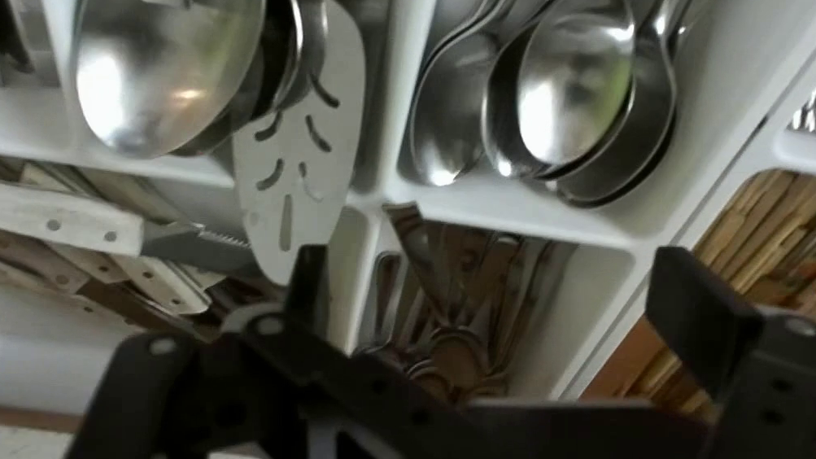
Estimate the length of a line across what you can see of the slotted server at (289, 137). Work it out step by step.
Real size ≈ 4.7 cm
Edges: (240, 128), (357, 150)
Apparent size = √((357 - 240)² + (150 - 128)²) = 119 px
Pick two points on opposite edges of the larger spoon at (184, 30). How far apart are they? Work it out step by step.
Real size ≈ 5.8 cm
Edges: (79, 14), (258, 42)
Apparent size = √((258 - 79)² + (42 - 14)²) = 181 px
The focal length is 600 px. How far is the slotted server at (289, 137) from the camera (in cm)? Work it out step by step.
Depth = focal length · real size / apparent size = 600 · 4.7 / 119 = 23.7 cm
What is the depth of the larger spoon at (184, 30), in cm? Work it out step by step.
Depth = focal length · real size / apparent size = 600 · 5.8 / 181 = 19.2 cm
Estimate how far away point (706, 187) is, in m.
0.234
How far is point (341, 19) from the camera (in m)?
0.220
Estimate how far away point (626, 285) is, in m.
0.270
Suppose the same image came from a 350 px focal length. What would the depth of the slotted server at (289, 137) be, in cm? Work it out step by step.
Depth = focal length · real size / apparent size = 350 · 4.7 / 119 = 13.8 cm
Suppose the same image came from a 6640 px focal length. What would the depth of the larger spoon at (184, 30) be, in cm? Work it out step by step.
Depth = focal length · real size / apparent size = 6640 · 5.8 / 181 = 212.8 cm
